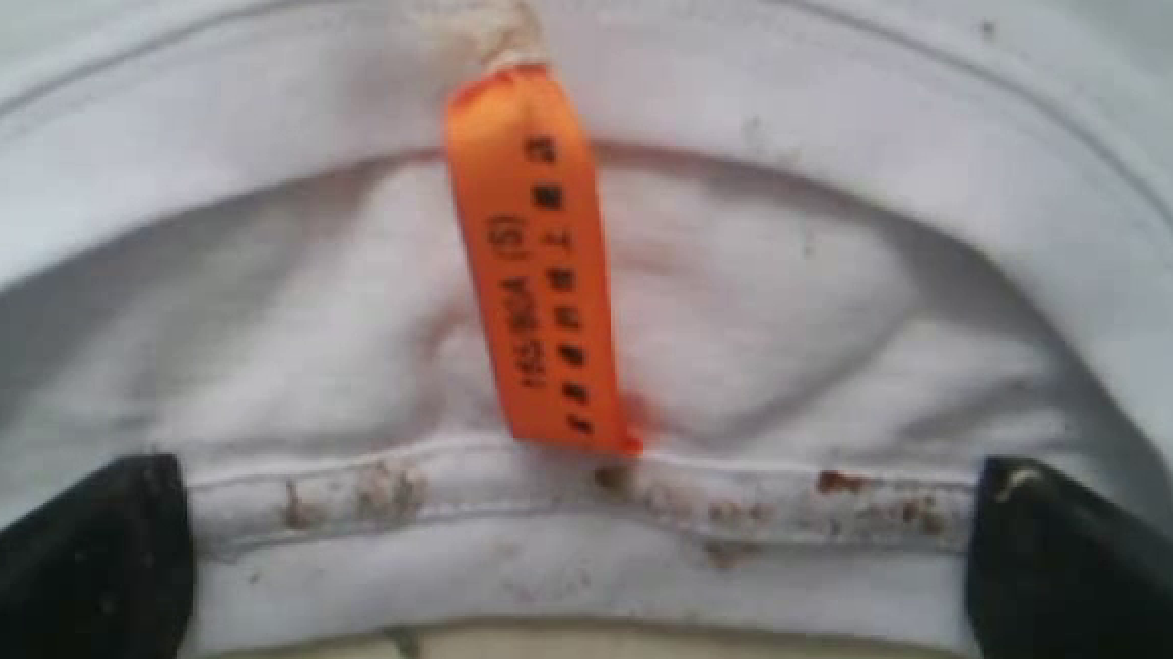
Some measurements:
1. how far away is the orange neck tag from the camera in this shot
Report lengths in cm.
9.6 centimeters.
2. the orange neck tag broader than 2.9 centimeters
(yes/no)
No.
